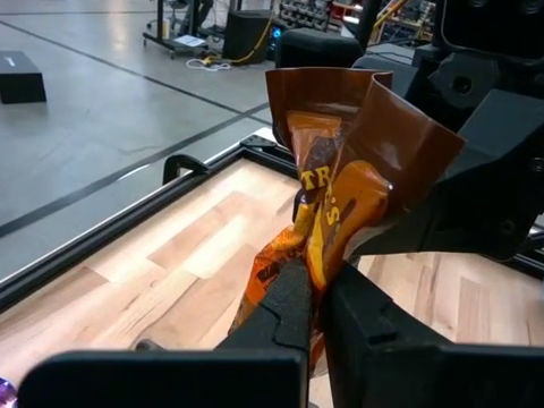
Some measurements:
- nearer the camera, pixel (x=155, y=334) or the brown snack packet near (x=334, y=159): brown snack packet near (x=334, y=159)
- nearer the camera, pixel (x=270, y=17) or pixel (x=112, y=151): pixel (x=112, y=151)
- nearer the camera, pixel (x=151, y=65) or pixel (x=338, y=143): pixel (x=338, y=143)
- nearer the camera, pixel (x=455, y=51) or pixel (x=320, y=142): pixel (x=320, y=142)
